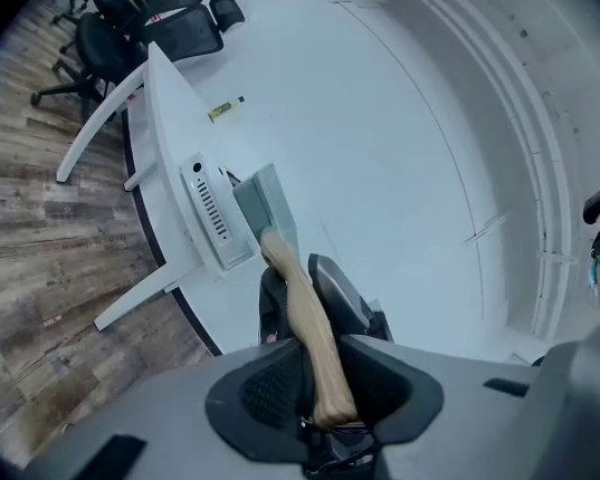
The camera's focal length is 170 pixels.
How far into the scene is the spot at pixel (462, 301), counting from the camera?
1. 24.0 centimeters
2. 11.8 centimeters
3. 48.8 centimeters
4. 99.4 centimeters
4
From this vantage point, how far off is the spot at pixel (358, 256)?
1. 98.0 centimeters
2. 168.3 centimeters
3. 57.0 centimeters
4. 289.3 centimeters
1
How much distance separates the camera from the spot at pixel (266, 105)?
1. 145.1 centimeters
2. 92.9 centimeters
2
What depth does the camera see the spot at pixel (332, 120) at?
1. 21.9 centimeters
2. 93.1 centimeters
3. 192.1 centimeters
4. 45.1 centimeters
2
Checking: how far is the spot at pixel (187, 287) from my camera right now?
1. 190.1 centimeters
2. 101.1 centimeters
2
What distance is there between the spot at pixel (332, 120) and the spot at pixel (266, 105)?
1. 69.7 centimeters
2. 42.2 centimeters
2
